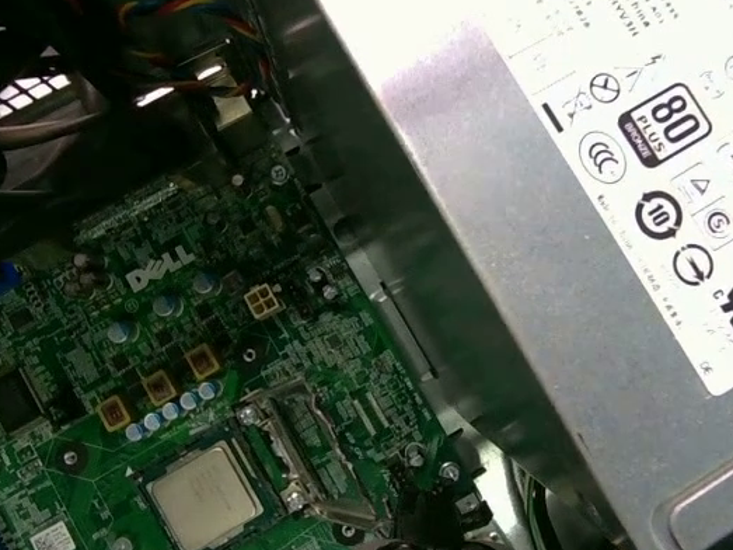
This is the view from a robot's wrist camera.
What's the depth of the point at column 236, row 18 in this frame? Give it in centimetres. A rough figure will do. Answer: Looks like 15 cm.
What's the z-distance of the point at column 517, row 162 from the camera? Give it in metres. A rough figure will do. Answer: The point at column 517, row 162 sits about 0.08 m away.
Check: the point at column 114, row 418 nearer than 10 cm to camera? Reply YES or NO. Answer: NO
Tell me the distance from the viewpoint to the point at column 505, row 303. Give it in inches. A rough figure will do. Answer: Somewhere near 3 in.
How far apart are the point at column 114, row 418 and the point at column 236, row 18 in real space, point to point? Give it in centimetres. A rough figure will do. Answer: Looks like 14 cm.
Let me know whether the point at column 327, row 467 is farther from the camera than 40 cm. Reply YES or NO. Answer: NO
